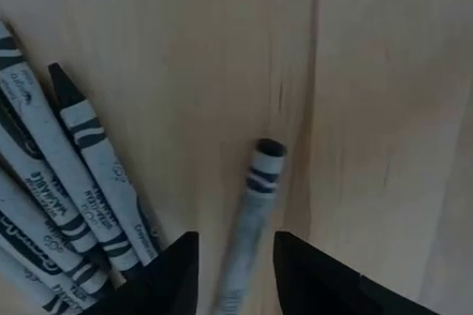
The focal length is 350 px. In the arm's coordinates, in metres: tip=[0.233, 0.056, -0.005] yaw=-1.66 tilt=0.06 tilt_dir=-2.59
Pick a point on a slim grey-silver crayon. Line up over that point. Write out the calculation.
Slim grey-silver crayon: pixel (77, 114)
Going straight down, the gripper lands at: (239, 237)
Offset right in the picture ≈ -0.045 m
Offset up in the picture ≈ 0.040 m
Picture right, in the arm's axes = (cos(yaw), sin(yaw)) = (cos(-1.66), sin(-1.66)) = (-0.089, -0.996)
Picture up, in the arm's axes = (-sin(yaw), cos(yaw)) = (0.996, -0.089)
Move = offset right · picture right + offset up · picture up = -0.045 · (-0.089, -0.996) + 0.040 · (0.996, -0.089) = (0.044, 0.041) m
Target = tip + move = (0.233, 0.056) + (0.044, 0.041) = (0.277, 0.097) m
Length of the move = √(0.044² + 0.041²) = 0.060 m
Lined up already (within 0.02 m)? 0.060 ≥ 0.02, so no
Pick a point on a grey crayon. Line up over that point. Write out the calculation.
Grey crayon: pixel (270, 151)
Going straight down, the gripper lands at: (239, 237)
Offset right in the picture ≈ 0.008 m
Offset up in the picture ≈ 0.028 m
Picture right, in the arm's axes = (cos(yaw), sin(yaw)) = (cos(-1.66), sin(-1.66)) = (-0.089, -0.996)
Picture up, in the arm's axes = (-sin(yaw), cos(yaw)) = (0.996, -0.089)
Move = offset right · picture right + offset up · picture up = 0.008 · (-0.089, -0.996) + 0.028 · (0.996, -0.089) = (0.027, -0.010) m
Target = tip + move = (0.233, 0.056) + (0.027, -0.010) = (0.260, 0.046) m
Length of the move = √(0.027² + (-0.010)²) = 0.029 m
Lined up already (within 0.02 m)? 0.029 ≥ 0.02, so no
